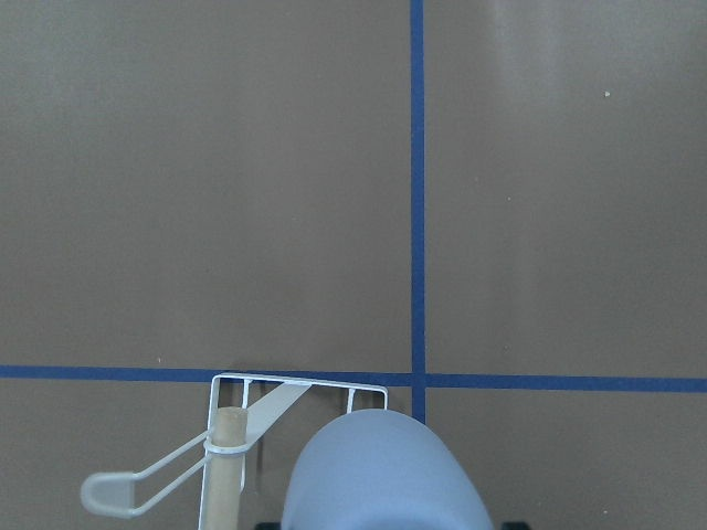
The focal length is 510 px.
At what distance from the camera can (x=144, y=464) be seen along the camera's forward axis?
401 mm

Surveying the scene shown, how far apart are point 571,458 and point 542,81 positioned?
280 millimetres

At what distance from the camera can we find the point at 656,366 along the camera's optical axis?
0.367m

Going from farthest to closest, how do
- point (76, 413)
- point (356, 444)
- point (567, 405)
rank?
point (76, 413)
point (567, 405)
point (356, 444)

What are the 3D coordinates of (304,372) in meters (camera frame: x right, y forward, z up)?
(-0.038, 0.392, -0.081)

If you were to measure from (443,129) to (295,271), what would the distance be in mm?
157

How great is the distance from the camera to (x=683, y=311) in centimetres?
36.7

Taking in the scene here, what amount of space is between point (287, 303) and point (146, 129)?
7.25 inches

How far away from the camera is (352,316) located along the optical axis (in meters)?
0.391

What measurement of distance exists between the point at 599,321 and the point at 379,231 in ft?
0.570

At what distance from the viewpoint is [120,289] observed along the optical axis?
16.22 inches

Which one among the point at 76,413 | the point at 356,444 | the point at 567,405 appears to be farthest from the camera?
the point at 76,413

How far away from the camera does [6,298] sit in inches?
16.62

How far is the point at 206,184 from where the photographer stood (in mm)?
410

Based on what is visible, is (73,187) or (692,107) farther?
(73,187)

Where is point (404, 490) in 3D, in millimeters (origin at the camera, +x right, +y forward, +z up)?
(15, 145, -63)

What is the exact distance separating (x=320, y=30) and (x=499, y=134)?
163 millimetres

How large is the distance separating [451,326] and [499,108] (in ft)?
0.555

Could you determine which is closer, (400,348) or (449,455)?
(449,455)

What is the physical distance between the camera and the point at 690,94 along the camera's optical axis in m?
0.375

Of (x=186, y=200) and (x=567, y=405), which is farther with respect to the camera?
(x=186, y=200)

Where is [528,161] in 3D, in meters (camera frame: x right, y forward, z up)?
(0.131, 0.385, 0.079)

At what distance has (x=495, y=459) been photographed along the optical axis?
1.227 ft
